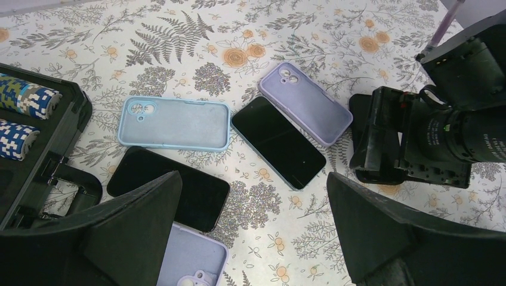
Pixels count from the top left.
Distance from the fingertips to the light blue case near (171,123): 254 millimetres.
Along the gripper's pointing direction, the lilac case near (299,98) lies ahead of the fingertips by 247 millimetres.
From the end effector fingertips to the dark phone near (289,152) it is 234 millimetres.
Compared with the jaws, the lilac case near (299,98) is off to the right.
